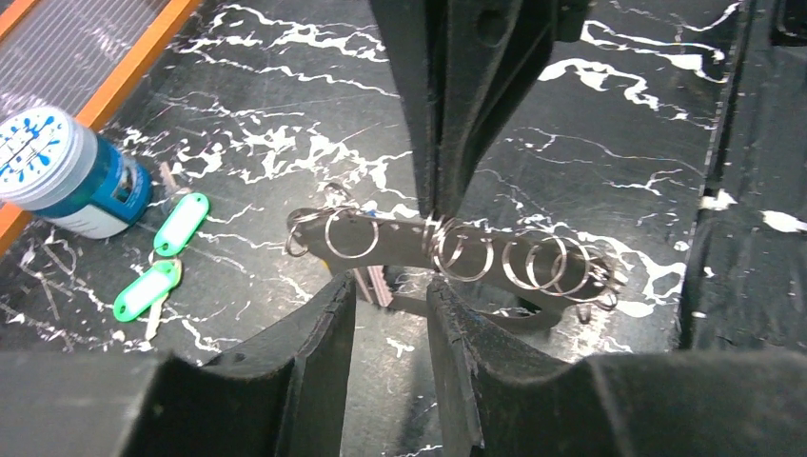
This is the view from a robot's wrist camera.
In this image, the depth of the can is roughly 244 mm.
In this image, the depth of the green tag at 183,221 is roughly 285 mm.
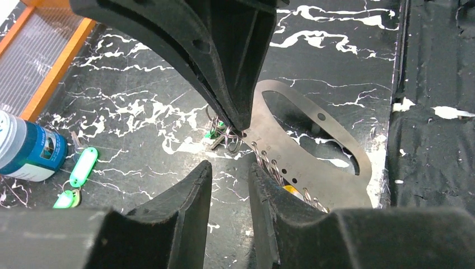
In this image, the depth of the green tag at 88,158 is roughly 285 mm.
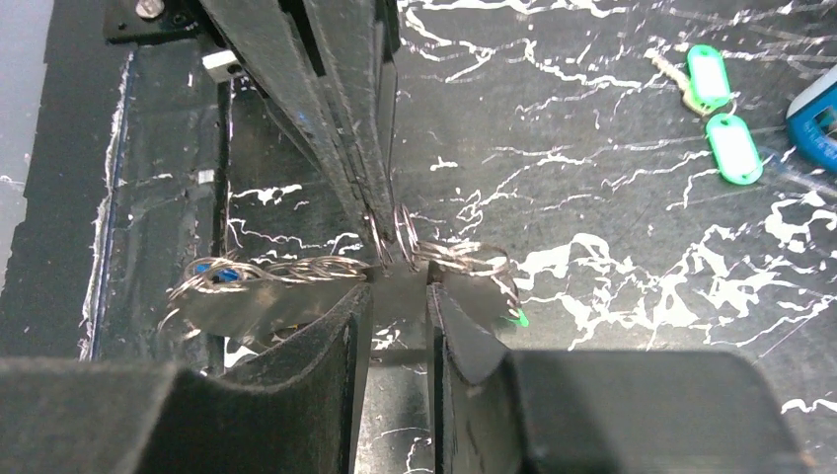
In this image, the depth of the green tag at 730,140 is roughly 255 mm.
